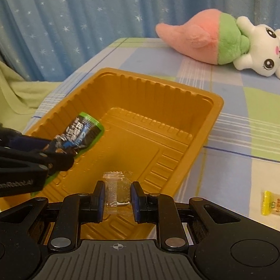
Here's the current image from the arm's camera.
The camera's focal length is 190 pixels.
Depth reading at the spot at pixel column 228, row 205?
20.9 cm.

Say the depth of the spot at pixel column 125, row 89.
31.7 cm.

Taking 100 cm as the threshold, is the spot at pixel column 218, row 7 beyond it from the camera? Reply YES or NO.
NO.

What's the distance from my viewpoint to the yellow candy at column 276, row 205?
18.6 cm.

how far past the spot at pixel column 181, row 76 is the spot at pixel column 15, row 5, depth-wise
26.3 cm.

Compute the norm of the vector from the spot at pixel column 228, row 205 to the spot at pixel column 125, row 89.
23.5 cm.

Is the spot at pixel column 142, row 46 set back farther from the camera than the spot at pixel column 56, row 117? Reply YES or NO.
YES.

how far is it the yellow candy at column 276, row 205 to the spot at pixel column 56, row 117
32.3 cm.

